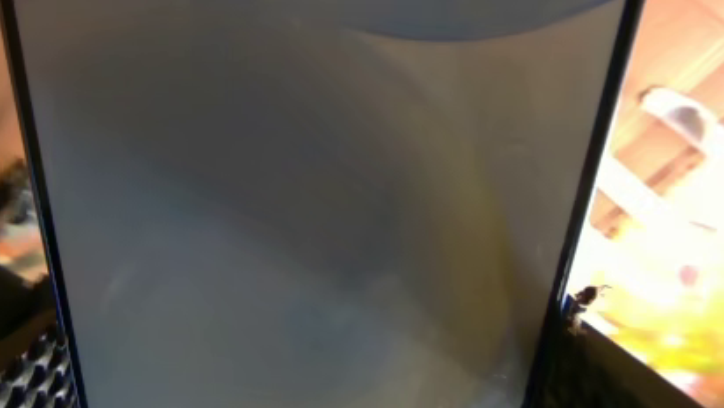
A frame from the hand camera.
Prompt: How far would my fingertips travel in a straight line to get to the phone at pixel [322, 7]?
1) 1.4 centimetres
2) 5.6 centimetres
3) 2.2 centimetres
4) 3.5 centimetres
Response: 2) 5.6 centimetres

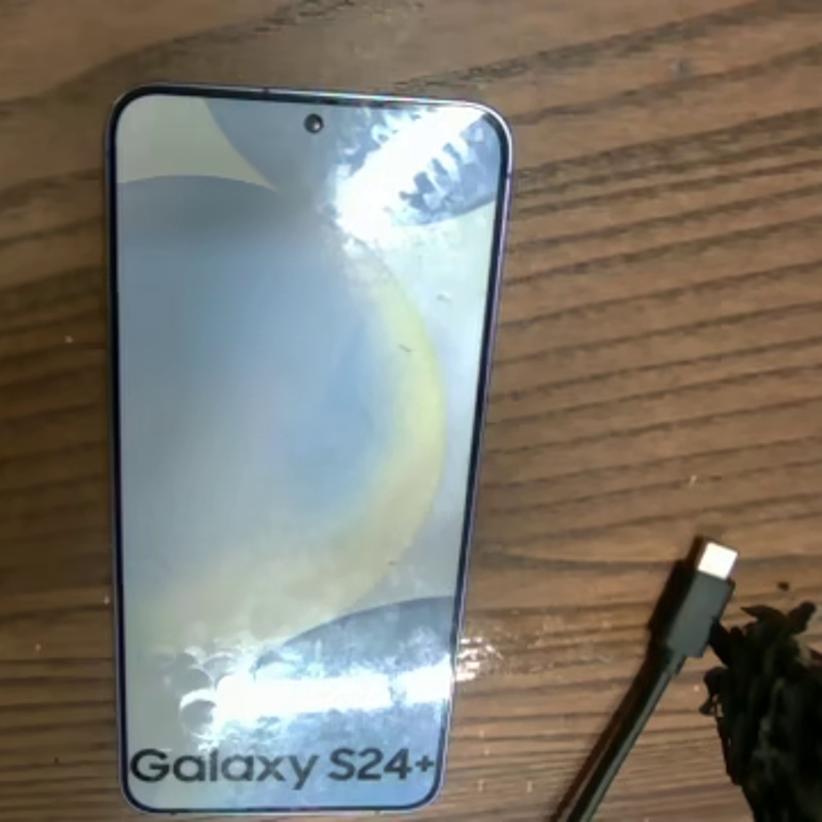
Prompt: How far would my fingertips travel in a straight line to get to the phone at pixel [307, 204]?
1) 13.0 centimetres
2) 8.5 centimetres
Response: 2) 8.5 centimetres

